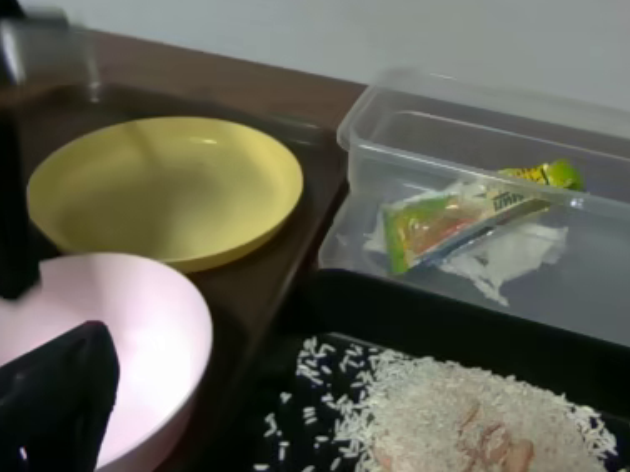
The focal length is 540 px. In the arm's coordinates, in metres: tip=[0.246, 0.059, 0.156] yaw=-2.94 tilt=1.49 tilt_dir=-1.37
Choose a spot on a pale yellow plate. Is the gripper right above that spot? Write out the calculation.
Pale yellow plate: pixel (170, 189)
Spot straight below the gripper: below the image
Offset right in the image: about -0.140 m
Offset up in the image: about 0.277 m
Image right, in the arm's axes = (cos(yaw), sin(yaw)) = (cos(-2.94), sin(-2.94)) = (-0.980, -0.200)
Image up, in the arm's axes = (-sin(yaw), cos(yaw)) = (0.200, -0.980)
Move = offset right * image right + offset up * image up = -0.140 * (-0.980, -0.200) + 0.277 * (0.200, -0.980) = (0.193, -0.243) m
New position = tip + move = (0.246, 0.059) + (0.193, -0.243) = (0.439, -0.184) m
Distance to move = sqrt(0.193^2 + (-0.243)^2) = 0.310 m
Lined up (within 0.02 m)? 0.310 >= 0.02, so no
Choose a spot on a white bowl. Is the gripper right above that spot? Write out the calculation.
White bowl: pixel (127, 291)
Spot straight below the gripper: below the image
Offset right in the image: about -0.114 m
Offset up in the image: about 0.140 m
Image right, in the arm's axes = (cos(yaw), sin(yaw)) = (cos(-2.94), sin(-2.94)) = (-0.980, -0.200)
Image up, in the arm's axes = (-sin(yaw), cos(yaw)) = (0.200, -0.980)
Move = offset right * image right + offset up * image up = -0.114 * (-0.980, -0.200) + 0.140 * (0.200, -0.980) = (0.140, -0.114) m
New position = tip + move = (0.246, 0.059) + (0.140, -0.114) = (0.386, -0.055) m
Distance to move = sqrt(0.140^2 + (-0.114)^2) = 0.181 m
Lined up (within 0.02 m)? 0.181 >= 0.02, so no
